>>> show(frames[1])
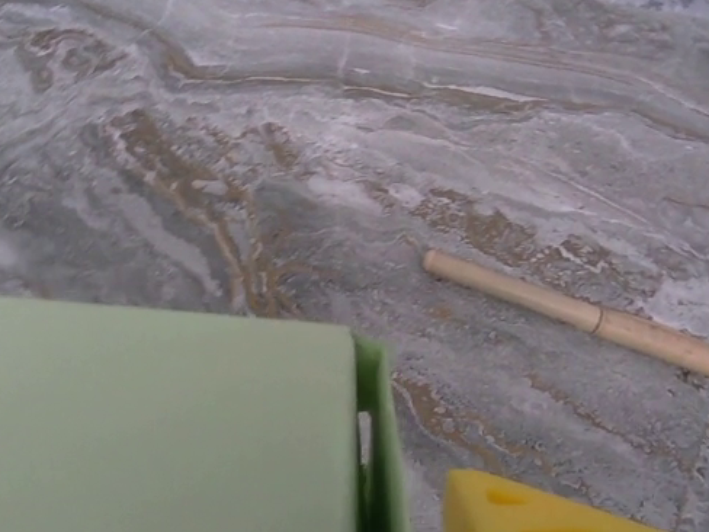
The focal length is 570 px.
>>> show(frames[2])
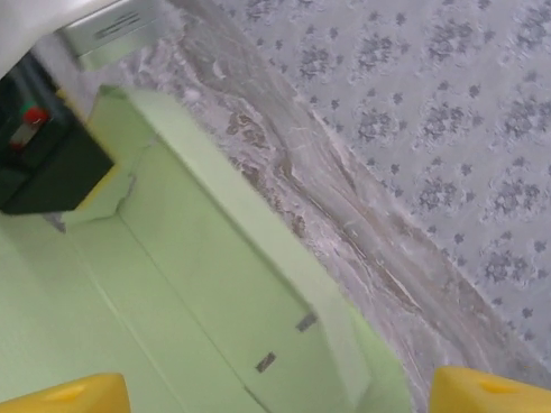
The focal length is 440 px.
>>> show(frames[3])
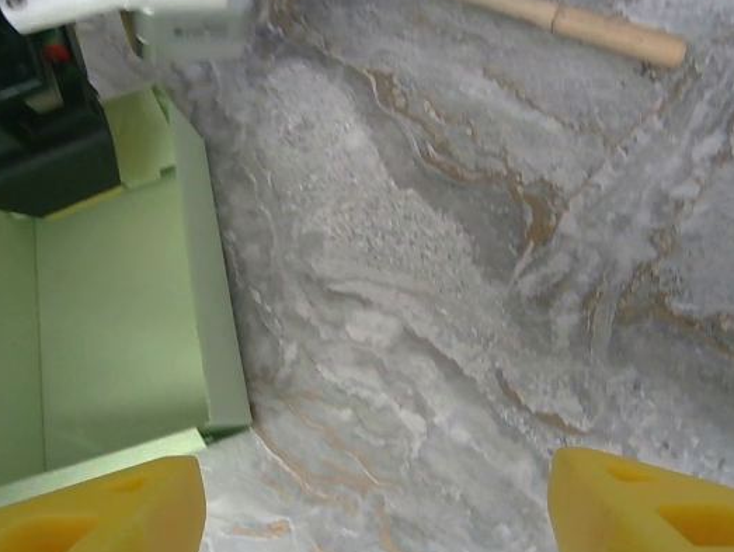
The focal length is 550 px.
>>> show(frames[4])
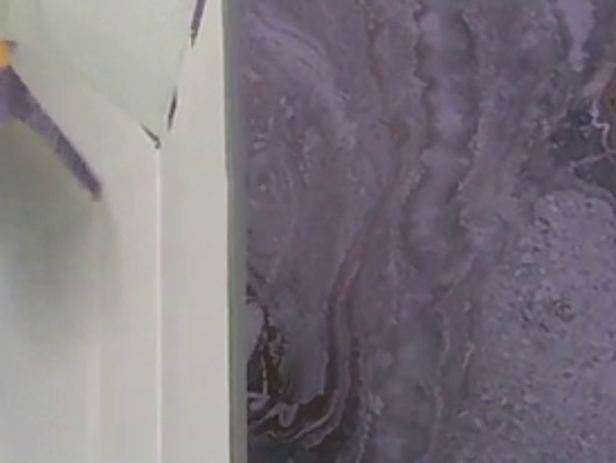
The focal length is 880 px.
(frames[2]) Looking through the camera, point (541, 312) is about 50.1 centimetres away.
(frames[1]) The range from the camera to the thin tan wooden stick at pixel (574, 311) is 24.6 centimetres.
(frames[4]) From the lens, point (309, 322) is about 31.3 centimetres away.
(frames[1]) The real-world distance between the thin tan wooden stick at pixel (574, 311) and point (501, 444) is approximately 6.7 centimetres.
